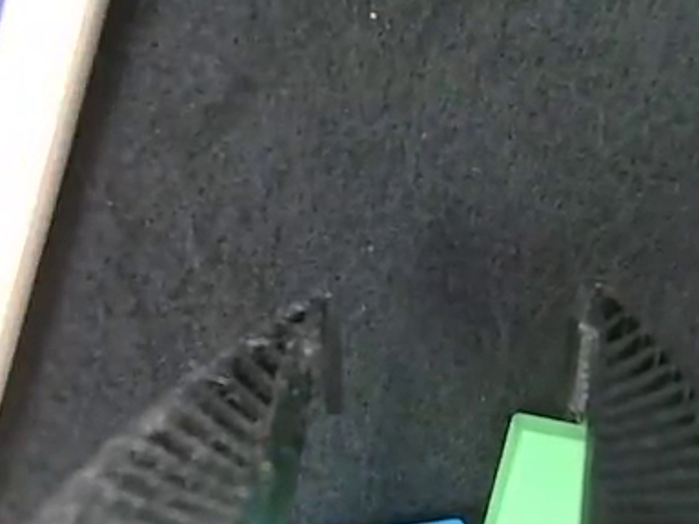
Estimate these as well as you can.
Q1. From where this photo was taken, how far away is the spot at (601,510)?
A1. 88mm

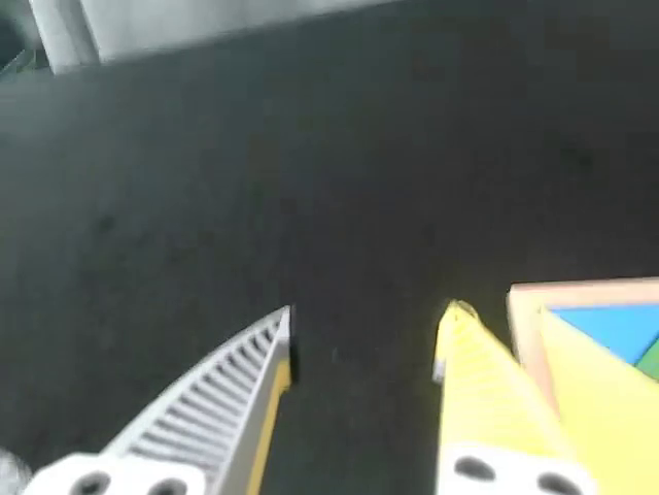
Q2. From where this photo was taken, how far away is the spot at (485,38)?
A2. 315mm

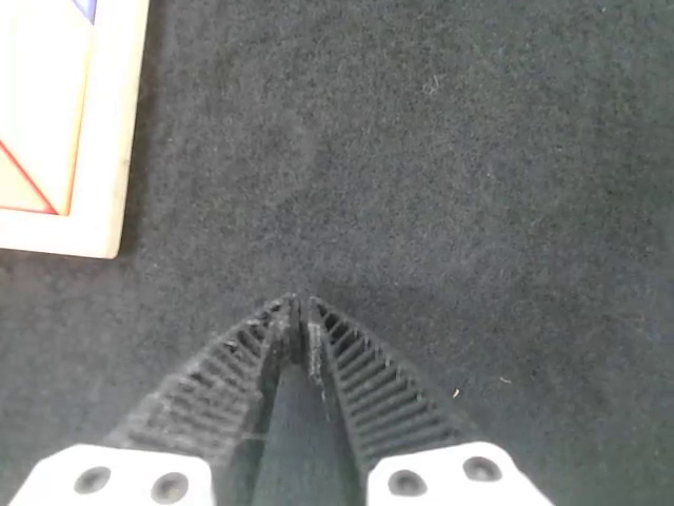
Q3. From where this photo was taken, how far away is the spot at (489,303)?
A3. 134mm

